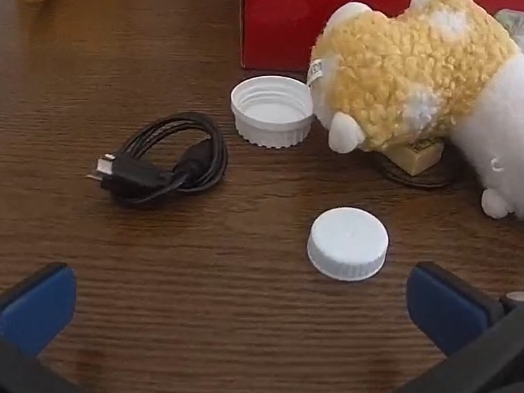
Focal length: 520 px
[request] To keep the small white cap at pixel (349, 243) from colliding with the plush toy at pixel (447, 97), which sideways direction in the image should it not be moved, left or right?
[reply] Right
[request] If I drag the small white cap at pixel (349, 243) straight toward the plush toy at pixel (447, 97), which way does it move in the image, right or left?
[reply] Right
